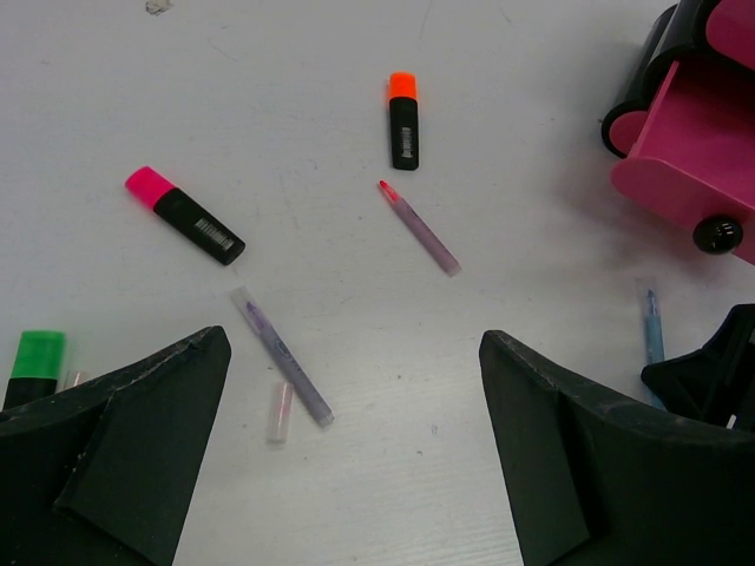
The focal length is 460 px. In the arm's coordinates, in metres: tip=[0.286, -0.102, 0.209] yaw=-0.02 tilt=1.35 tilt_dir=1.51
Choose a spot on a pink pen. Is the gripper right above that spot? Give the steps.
Pink pen: at (419, 228)
Spot straight below the gripper: (313, 434)
Error right in the image ≈ 0.079 m
Error up in the image ≈ 0.169 m
Image right, in the arm's axes = (cos(yaw), sin(yaw)) = (cos(-0.02), sin(-0.02)) = (1.000, -0.020)
Image up, in the arm's axes = (-sin(yaw), cos(yaw)) = (0.020, 1.000)
Move = error right * image right + error up * image up = 0.079 * (1.000, -0.020) + 0.169 * (0.020, 1.000) = (0.082, 0.167) m
Goal = tip + move = (0.286, -0.102) + (0.082, 0.167) = (0.368, 0.065) m
Length of the move = sqrt(0.082^2 + 0.167^2) = 0.186 m
Lined up (within 0.02 m)? 0.186 >= 0.02, so no
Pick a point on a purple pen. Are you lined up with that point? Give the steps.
Purple pen: at (284, 357)
Spot straight below the gripper: (313, 434)
Error right in the image ≈ -0.023 m
Error up in the image ≈ 0.052 m
Image right, in the arm's axes = (cos(yaw), sin(yaw)) = (cos(-0.02), sin(-0.02)) = (1.000, -0.020)
Image up, in the arm's axes = (-sin(yaw), cos(yaw)) = (0.020, 1.000)
Move = error right * image right + error up * image up = -0.023 * (1.000, -0.020) + 0.052 * (0.020, 1.000) = (-0.022, 0.052) m
Goal = tip + move = (0.286, -0.102) + (-0.022, 0.052) = (0.264, -0.050) m
Length of the move = sqrt((-0.022)^2 + 0.052^2) = 0.056 m
Lined up (within 0.02 m)? 0.056 >= 0.02, so no
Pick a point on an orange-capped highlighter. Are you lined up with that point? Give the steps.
Orange-capped highlighter: at (404, 118)
Spot straight below the gripper: (313, 434)
Error right in the image ≈ 0.064 m
Error up in the image ≈ 0.278 m
Image right, in the arm's axes = (cos(yaw), sin(yaw)) = (cos(-0.02), sin(-0.02)) = (1.000, -0.020)
Image up, in the arm's axes = (-sin(yaw), cos(yaw)) = (0.020, 1.000)
Move = error right * image right + error up * image up = 0.064 * (1.000, -0.020) + 0.278 * (0.020, 1.000) = (0.070, 0.277) m
Goal = tip + move = (0.286, -0.102) + (0.070, 0.277) = (0.356, 0.175) m
Length of the move = sqrt(0.070^2 + 0.277^2) = 0.286 m
Lined up (within 0.02 m)? 0.286 >= 0.02, so no
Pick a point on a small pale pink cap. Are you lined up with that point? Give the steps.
Small pale pink cap: at (280, 410)
Spot straight below the gripper: (313, 434)
Error right in the image ≈ -0.023 m
Error up in the image ≈ 0.015 m
Image right, in the arm's axes = (cos(yaw), sin(yaw)) = (cos(-0.02), sin(-0.02)) = (1.000, -0.020)
Image up, in the arm's axes = (-sin(yaw), cos(yaw)) = (0.020, 1.000)
Move = error right * image right + error up * image up = -0.023 * (1.000, -0.020) + 0.015 * (0.020, 1.000) = (-0.023, 0.015) m
Goal = tip + move = (0.286, -0.102) + (-0.023, 0.015) = (0.263, -0.087) m
Length of the move = sqrt((-0.023)^2 + 0.015^2) = 0.027 m
Lined up (within 0.02 m)? 0.027 >= 0.02, so no
